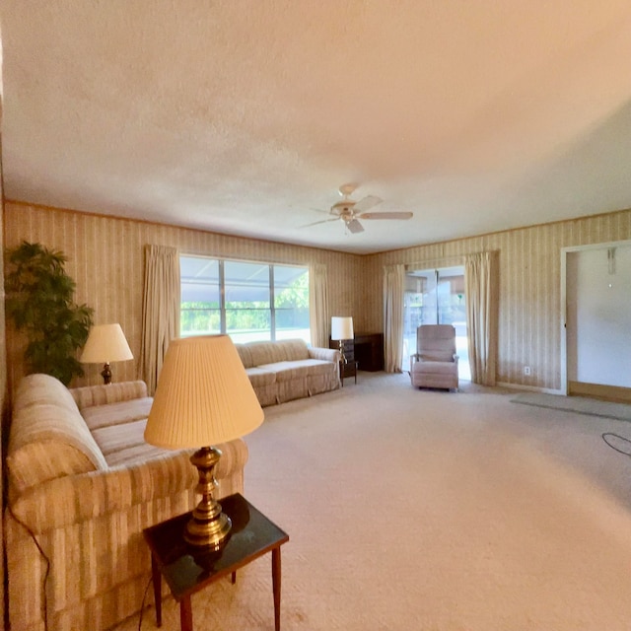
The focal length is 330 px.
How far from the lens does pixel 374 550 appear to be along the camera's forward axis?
72.4 inches

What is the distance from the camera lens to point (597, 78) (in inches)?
71.1

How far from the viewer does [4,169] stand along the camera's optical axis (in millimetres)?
2768

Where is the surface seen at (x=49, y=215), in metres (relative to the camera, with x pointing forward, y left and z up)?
(3.83, 3.04, 1.15)

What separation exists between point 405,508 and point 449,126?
8.42 feet

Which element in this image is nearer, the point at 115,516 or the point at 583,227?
the point at 115,516

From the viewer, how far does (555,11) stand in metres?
1.40

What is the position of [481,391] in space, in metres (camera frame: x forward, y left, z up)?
(5.07, -2.52, -1.16)

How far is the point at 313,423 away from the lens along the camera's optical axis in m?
3.86

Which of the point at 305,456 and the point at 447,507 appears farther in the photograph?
the point at 305,456

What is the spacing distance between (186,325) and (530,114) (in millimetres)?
4572

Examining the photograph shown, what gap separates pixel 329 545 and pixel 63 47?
2852 millimetres

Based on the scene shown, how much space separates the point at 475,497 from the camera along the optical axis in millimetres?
2314

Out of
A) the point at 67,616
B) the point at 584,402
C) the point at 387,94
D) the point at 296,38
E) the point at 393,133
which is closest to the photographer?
the point at 67,616

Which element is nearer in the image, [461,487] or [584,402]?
[461,487]

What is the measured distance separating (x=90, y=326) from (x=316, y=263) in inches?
154

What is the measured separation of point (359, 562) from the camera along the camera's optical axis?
69.1 inches

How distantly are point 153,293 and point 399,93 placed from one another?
12.5 ft

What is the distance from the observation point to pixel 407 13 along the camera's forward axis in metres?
1.40

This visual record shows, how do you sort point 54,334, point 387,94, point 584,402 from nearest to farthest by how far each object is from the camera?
point 387,94 < point 54,334 < point 584,402

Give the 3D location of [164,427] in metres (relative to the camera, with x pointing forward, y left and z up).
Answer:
(1.10, 0.50, -0.37)

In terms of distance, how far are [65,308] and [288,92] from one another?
330cm

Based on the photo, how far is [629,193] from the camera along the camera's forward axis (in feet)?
11.9
